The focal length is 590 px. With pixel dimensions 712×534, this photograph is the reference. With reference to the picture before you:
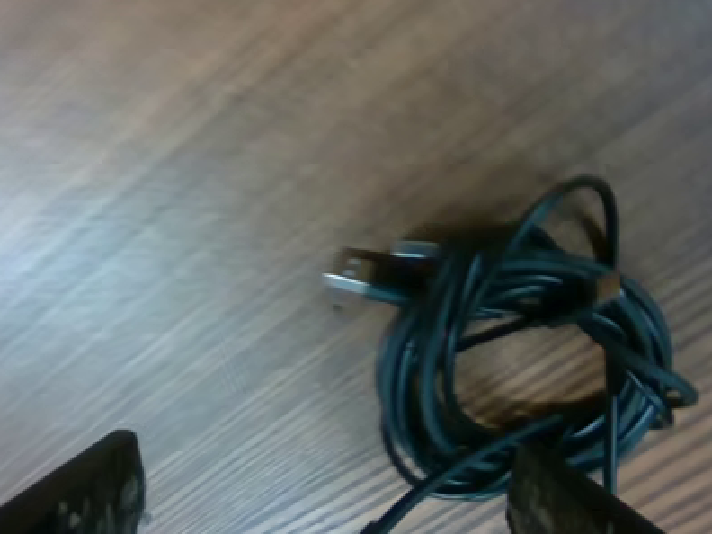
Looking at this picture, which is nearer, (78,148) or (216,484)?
(78,148)

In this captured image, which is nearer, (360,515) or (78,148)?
(78,148)

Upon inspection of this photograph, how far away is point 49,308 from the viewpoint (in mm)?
194

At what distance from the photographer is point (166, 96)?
0.579 ft

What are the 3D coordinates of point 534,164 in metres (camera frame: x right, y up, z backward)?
(0.054, 0.031, -0.179)

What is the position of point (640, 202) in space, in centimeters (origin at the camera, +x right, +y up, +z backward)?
(8.7, 2.0, -18.1)

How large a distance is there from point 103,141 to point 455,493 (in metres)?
0.161

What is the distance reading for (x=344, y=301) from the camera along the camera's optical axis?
7.51 inches

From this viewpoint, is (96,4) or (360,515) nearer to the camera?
(96,4)

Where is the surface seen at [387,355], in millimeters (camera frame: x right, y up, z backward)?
(10, -28, -184)

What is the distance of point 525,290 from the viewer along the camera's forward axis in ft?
0.580

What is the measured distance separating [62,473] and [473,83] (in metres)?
0.148

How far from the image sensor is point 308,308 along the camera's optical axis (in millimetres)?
191

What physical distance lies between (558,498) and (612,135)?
0.430ft

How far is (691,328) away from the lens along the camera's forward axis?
0.190m

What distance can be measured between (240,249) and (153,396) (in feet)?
0.203

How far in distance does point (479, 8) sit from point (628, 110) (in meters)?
0.054

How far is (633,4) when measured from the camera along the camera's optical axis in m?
0.168

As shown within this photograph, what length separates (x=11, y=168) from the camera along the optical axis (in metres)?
0.183

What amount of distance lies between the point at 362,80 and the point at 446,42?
0.027 metres

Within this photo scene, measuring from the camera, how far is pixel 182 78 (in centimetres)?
17.5
